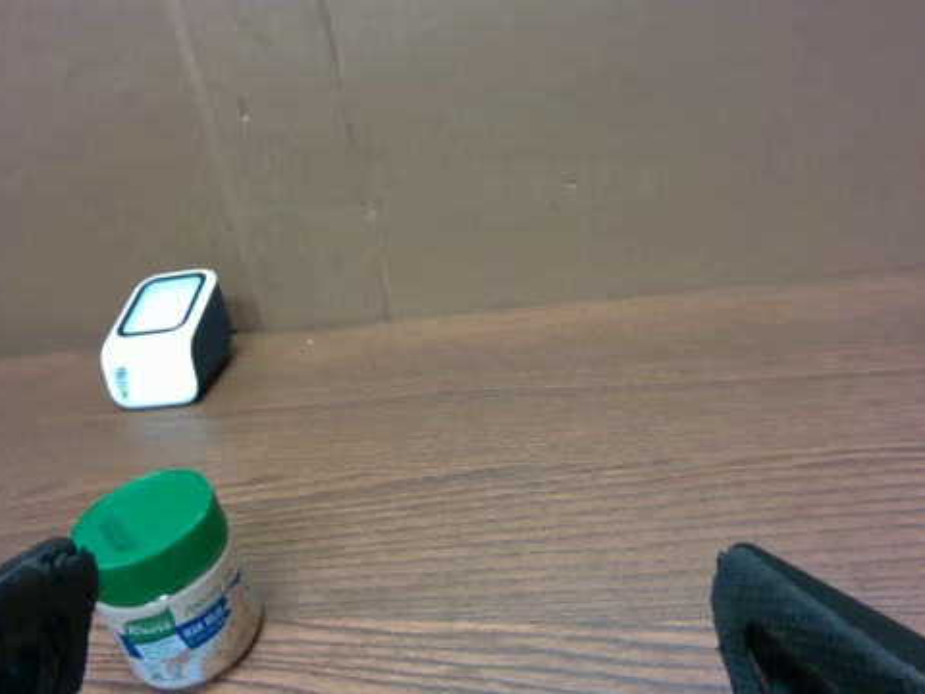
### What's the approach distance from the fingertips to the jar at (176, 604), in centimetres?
12.9 cm

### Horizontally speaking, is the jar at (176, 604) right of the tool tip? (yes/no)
No

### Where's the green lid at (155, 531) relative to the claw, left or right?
Left

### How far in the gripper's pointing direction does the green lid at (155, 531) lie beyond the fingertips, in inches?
5.7 in

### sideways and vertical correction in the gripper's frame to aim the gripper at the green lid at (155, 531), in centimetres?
Left 11.8 cm, then down 12.0 cm

